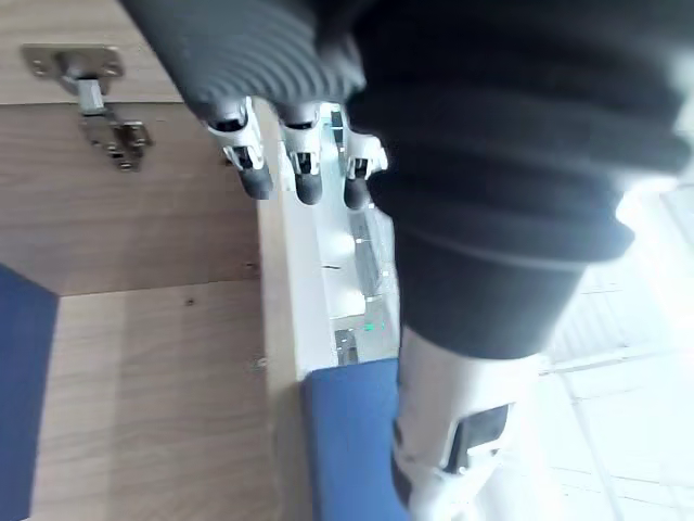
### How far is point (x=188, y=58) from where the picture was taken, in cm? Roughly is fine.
Approximately 7 cm.

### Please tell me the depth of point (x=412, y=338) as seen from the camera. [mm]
About 71 mm from the camera.

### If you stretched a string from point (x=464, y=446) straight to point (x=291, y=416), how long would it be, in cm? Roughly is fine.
Around 8 cm, point to point.

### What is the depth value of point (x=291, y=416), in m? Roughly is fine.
Maybe 0.13 m.

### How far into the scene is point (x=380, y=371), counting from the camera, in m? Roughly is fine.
Its depth is about 0.13 m.

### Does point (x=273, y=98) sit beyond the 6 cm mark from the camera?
Yes.

